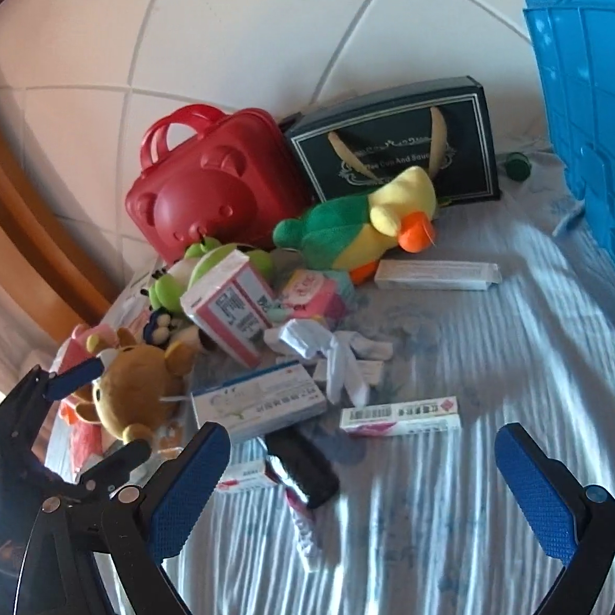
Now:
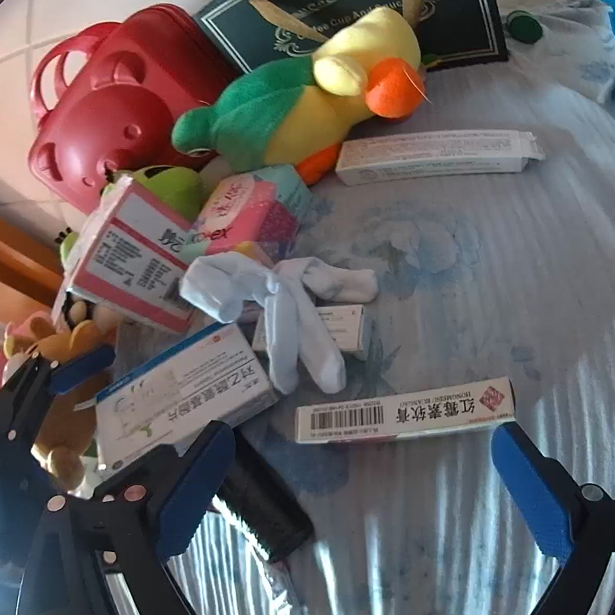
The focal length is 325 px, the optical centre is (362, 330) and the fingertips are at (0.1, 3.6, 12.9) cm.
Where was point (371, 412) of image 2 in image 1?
[384, 411]
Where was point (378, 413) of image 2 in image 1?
[388, 411]
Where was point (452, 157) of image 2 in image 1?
[445, 280]
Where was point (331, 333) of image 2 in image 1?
[363, 374]
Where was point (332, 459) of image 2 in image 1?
[355, 444]
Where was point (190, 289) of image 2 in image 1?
[289, 336]
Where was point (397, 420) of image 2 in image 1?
[398, 414]
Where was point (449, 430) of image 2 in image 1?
[424, 422]
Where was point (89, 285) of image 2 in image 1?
[208, 318]
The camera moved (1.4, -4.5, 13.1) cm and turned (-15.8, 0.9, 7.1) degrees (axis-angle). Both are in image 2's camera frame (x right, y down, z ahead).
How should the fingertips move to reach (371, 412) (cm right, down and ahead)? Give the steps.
In image 1: (384, 411)
Lens distortion: small
Without the rotation = (384, 411) rotated by (15.8, -0.9, -7.1) degrees = (382, 317)
Parallax in y = 317 − 412 = -95 px
Pixels from centre = 317 − 330 = -13 px
Depth = (focal length × move down − pixels from centre × move ahead) / parallax = (325 × (-4.5) − (-13) × 13.1) / (-95) = (-1462.5 − (-170.3)) / (-95) = -1292.2 / (-95) = 13.6 cm
Right of the camera = (x − centre x) × depth / focal length = (371 − 362) × 13.6 / 325 = 0.4 cm
Down from the camera = (y − centre y) × depth / focal length = (412 − 330) × 13.6 / 325 = 3.4 cm
From the fingertips = (right, down, depth) − fingertips = (0.4, 3.4, 13.6) − (0.1, 3.6, 12.9) = (0.3, -0.2, 0.7) cm
Between the fingers? maybe
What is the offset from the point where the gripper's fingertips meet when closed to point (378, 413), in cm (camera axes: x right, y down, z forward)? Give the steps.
In image 1: (388, 411)
Lens distortion: small
Without the rotation = (388, 411) rotated by (15.8, -0.9, -7.1) degrees = (386, 317)
Parallax in y = 317 − 413 = -96 px
Pixels from centre = 317 − 330 = -13 px
Depth = (focal length × move down − pixels from centre × move ahead) / parallax = (325 × (-4.5) − (-13) × 13.1) / (-96) = (-1462.5 − (-170.3)) / (-96) = -1292.2 / (-96) = 13.5 cm
Right of the camera = (x − centre x) × depth / focal length = (378 − 362) × 13.5 / 325 = 0.7 cm
Down from the camera = (y − centre y) × depth / focal length = (413 − 330) × 13.5 / 325 = 3.4 cm
From the fingertips = (right, down, depth) − fingertips = (0.7, 3.4, 13.5) − (0.1, 3.6, 12.9) = (0.6, -0.2, 0.6) cm
Between the fingers? yes
